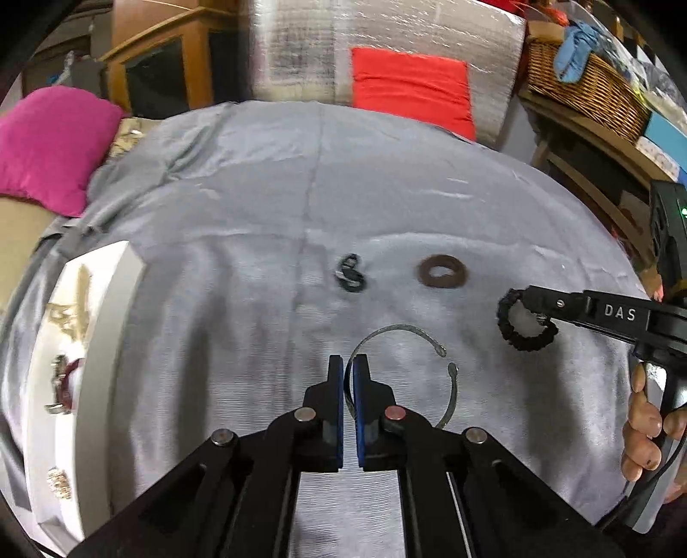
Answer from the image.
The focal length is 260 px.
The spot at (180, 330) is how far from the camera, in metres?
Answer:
0.20 m.
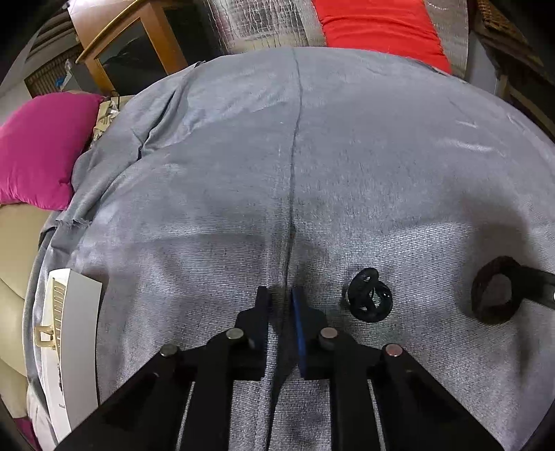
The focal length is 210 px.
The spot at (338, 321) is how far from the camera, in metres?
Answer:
0.12 m.
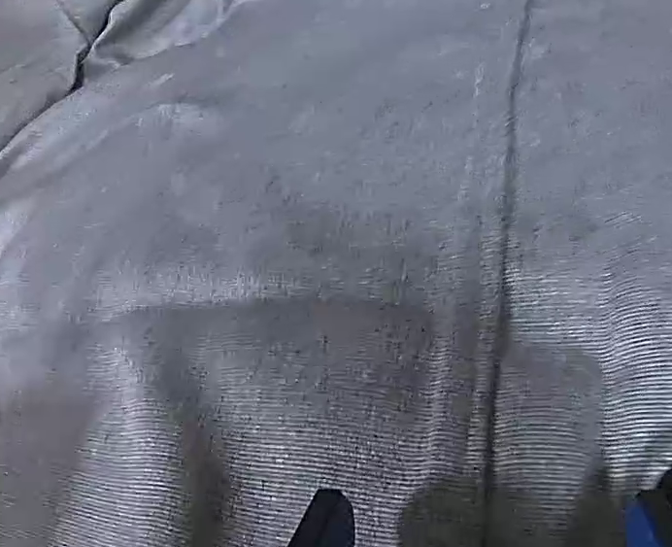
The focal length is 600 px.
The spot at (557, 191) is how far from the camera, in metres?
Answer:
0.17 m.
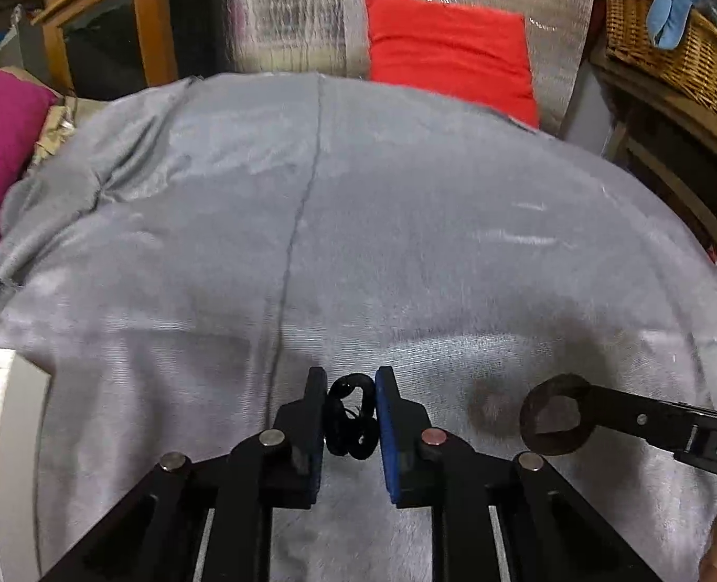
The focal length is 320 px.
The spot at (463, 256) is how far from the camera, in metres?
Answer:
0.26 m.
